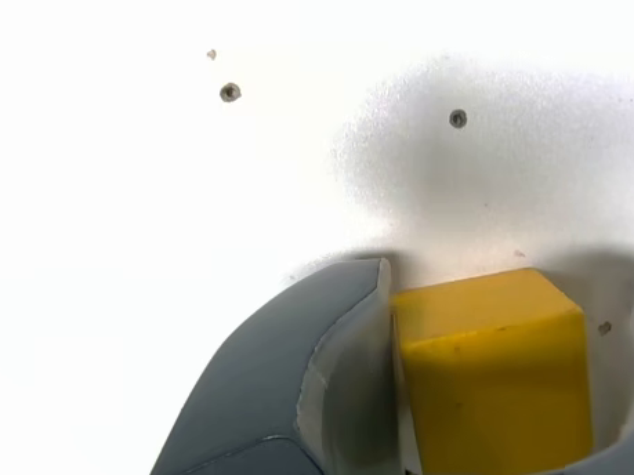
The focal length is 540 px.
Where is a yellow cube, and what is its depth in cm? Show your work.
Location: (493, 345)
Edges: (408, 392), (586, 360)
Size in pixels = √((586 − 408)² + (392 − 360)²) = 181 px
True size ≈ 3.8 cm
Depth = focal length × true size ÷ size in pixels = 540 × 3.8 ÷ 181 = 11.3 cm
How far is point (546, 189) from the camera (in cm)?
14.2
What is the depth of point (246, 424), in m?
0.08
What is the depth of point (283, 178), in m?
0.14
